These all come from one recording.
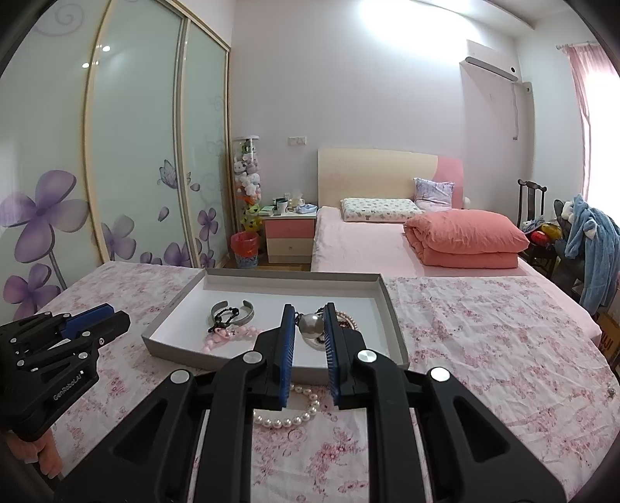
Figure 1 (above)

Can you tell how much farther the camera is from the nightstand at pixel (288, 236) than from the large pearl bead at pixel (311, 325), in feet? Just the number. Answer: 6.5
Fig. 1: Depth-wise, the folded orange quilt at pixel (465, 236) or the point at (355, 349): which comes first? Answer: point at (355, 349)
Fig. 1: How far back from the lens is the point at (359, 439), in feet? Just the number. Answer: 0.5
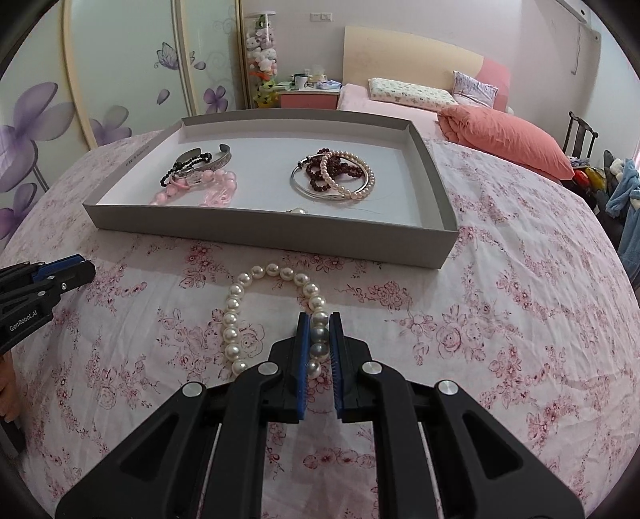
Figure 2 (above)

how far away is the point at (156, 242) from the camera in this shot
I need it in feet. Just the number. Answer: 0.6
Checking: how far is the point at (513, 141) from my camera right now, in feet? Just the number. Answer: 2.4
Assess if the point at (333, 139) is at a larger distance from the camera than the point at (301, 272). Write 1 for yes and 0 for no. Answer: 1
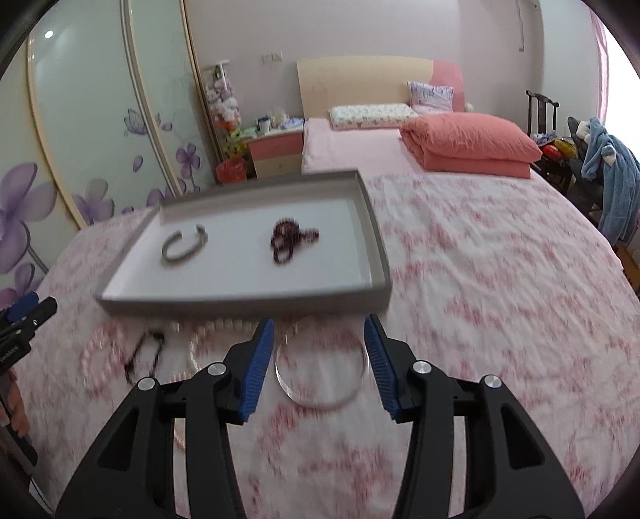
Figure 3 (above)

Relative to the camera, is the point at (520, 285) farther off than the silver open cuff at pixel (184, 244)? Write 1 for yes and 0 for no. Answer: 0
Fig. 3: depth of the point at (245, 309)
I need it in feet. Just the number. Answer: 0.6
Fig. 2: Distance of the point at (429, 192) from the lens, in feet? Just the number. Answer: 0.6
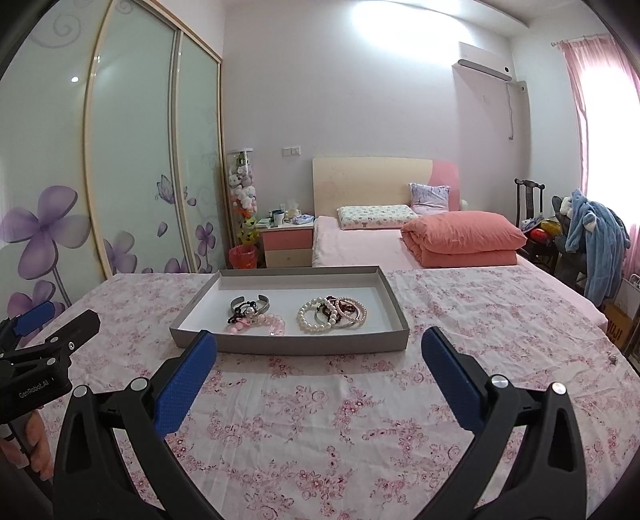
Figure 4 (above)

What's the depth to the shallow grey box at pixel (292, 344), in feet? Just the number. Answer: 0.9
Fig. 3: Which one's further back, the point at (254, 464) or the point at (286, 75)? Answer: point at (286, 75)
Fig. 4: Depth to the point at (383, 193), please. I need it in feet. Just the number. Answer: 7.4
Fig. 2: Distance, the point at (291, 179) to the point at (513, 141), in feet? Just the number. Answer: 3.7
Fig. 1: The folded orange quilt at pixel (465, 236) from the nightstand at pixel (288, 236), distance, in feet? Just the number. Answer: 4.7
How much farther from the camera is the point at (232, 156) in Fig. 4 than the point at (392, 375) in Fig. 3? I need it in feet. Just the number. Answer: 6.7
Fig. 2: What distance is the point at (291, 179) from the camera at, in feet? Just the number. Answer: 0.7
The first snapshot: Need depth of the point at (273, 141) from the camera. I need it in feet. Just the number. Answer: 7.0
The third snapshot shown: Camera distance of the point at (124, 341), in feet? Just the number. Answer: 0.6
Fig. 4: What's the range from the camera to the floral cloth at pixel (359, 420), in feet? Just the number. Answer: 0.7
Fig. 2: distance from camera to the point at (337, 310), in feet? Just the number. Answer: 0.4
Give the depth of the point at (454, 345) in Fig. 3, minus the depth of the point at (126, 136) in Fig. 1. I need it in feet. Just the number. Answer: -2.3
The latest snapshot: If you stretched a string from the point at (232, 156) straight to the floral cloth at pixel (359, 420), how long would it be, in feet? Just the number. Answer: 7.8
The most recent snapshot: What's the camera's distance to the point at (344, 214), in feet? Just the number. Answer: 6.6
